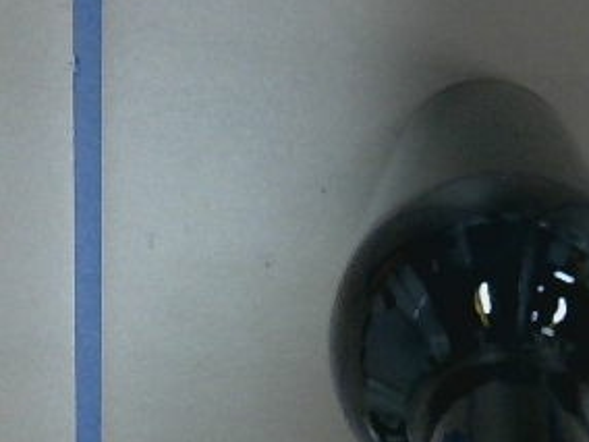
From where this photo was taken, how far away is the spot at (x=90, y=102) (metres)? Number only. 0.357
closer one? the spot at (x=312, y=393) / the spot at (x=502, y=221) spot at (x=502, y=221)
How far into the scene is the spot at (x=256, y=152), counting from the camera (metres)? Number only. 0.351
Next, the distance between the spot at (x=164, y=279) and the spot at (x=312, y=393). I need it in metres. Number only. 0.070
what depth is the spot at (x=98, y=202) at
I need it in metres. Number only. 0.366
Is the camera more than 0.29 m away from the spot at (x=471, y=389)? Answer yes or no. no
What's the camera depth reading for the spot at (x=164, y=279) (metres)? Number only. 0.369
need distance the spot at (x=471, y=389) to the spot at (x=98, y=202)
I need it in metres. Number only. 0.220
